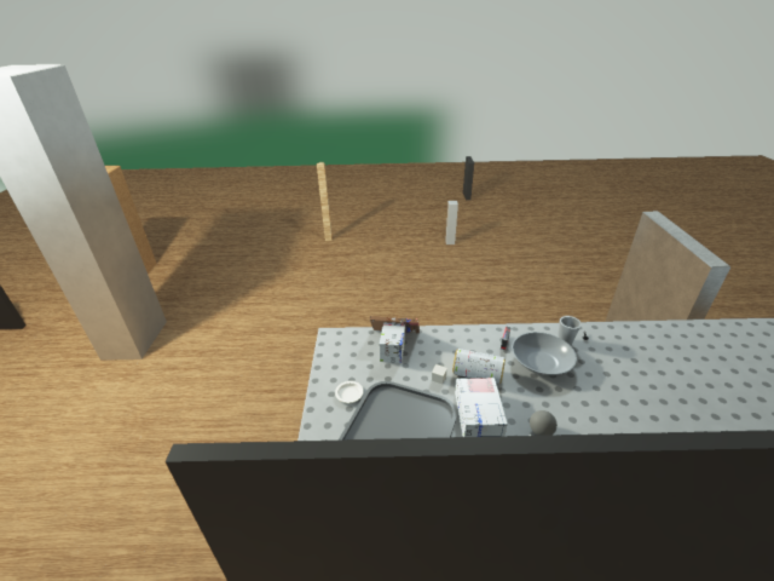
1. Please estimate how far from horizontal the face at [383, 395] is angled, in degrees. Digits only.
0
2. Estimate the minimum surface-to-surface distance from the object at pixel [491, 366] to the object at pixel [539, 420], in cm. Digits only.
11.4
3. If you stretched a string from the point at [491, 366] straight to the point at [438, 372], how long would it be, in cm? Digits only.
13.1
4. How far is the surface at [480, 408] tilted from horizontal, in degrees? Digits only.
0
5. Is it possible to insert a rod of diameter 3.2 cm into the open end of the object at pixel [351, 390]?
Yep
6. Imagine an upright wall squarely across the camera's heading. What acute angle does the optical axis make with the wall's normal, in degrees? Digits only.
34
